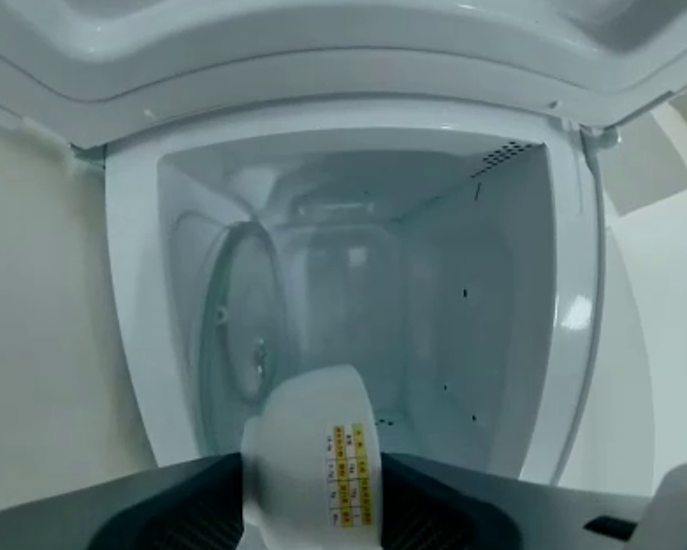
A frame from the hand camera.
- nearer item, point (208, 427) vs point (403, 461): point (403, 461)
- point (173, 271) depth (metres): 0.10
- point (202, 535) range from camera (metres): 0.05
